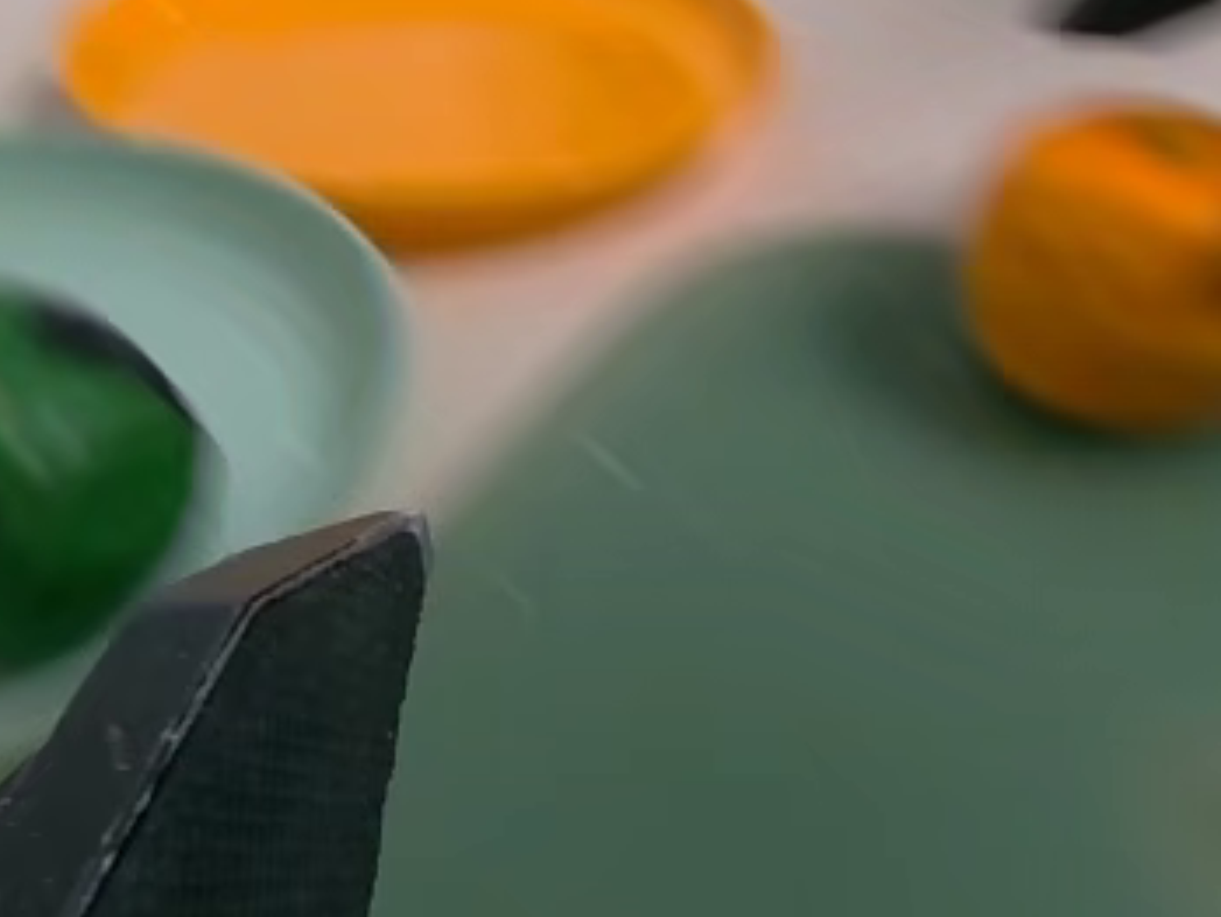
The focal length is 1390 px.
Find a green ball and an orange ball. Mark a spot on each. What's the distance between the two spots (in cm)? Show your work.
Green ball: pixel (5, 460), depth ≈ 19.6 cm
Orange ball: pixel (1142, 250), depth ≈ 25.5 cm
Gap in the image plane ≈ 18.2 cm
Depth gap = 25.5 - 19.6 = 5.9 cm
Distance = √(gap in the image plane² + depth gap²) = √(18.2² + 5.9²) = 19.1 cm
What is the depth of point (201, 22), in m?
0.414
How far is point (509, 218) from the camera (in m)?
0.335
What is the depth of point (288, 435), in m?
0.264
